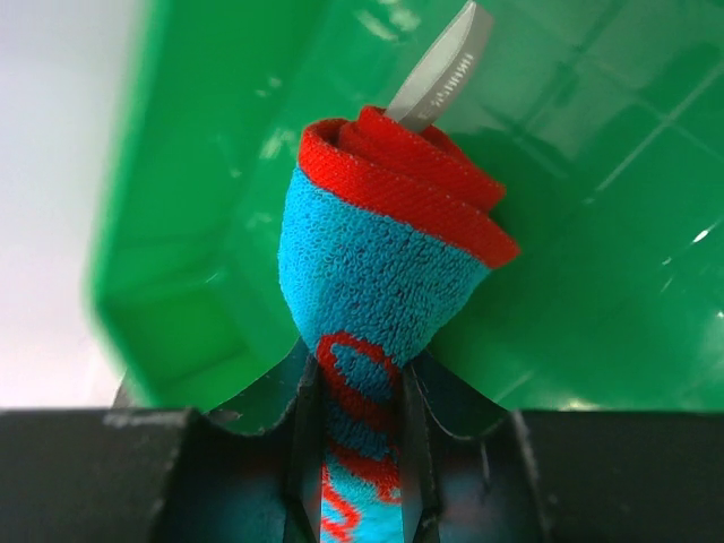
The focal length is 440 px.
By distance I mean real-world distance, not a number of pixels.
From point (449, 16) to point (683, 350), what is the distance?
4.89 inches

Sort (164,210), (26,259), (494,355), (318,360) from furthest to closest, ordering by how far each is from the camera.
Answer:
(26,259), (164,210), (494,355), (318,360)

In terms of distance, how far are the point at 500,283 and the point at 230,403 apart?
101 millimetres

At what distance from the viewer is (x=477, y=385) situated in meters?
0.16

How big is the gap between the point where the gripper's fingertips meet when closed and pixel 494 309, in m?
0.05

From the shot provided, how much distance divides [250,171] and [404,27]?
96 mm

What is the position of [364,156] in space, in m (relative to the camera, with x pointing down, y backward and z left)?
(-0.027, -0.100, 0.000)

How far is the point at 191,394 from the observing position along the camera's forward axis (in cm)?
19.6

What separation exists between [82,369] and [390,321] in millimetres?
313

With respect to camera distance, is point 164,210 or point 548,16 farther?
point 164,210

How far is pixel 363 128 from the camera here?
0.329ft

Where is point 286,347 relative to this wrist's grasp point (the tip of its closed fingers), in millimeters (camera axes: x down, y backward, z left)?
(16, -71, 38)

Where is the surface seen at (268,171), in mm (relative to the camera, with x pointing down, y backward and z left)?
(-49, -207, 46)

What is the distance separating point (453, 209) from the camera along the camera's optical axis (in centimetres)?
9.2

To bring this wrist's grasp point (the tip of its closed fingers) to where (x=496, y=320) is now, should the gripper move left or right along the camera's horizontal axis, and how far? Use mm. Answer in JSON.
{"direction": "right", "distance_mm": 47}

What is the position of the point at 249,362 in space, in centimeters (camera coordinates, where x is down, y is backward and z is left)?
(4.4, -22.4, 5.9)

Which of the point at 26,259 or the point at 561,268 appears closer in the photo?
the point at 561,268

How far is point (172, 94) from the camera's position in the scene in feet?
0.52

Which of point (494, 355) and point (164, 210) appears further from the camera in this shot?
point (164, 210)

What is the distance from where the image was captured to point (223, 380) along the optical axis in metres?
0.21

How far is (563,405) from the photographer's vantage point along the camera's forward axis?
14.5 cm

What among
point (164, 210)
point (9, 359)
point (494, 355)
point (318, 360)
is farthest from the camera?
point (9, 359)

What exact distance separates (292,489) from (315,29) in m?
0.17

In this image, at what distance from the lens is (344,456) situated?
4.18 inches

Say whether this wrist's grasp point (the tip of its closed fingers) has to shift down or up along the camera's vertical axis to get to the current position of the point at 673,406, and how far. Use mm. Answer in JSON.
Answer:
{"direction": "down", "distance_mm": 18}

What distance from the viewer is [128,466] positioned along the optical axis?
0.03 m

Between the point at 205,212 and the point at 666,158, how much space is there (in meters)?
0.18
